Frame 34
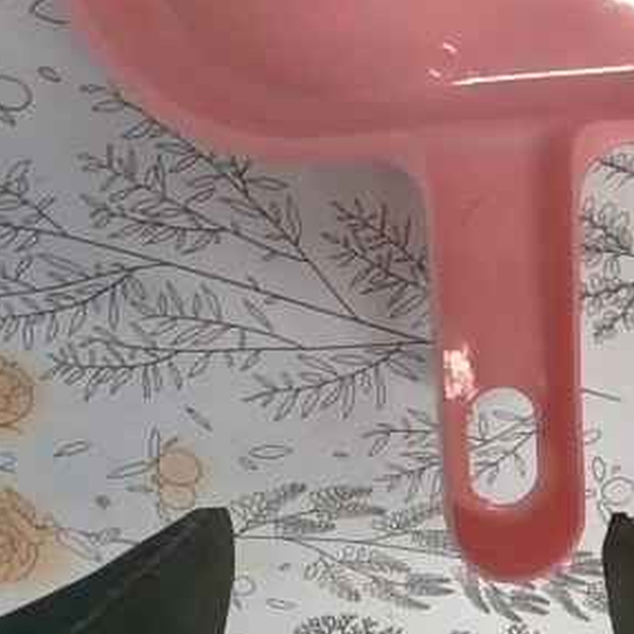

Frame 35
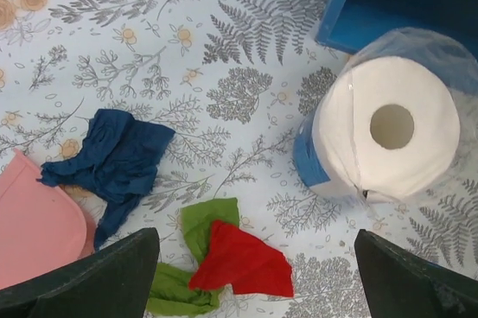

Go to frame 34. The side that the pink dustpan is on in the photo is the right.
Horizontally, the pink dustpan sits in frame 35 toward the left.
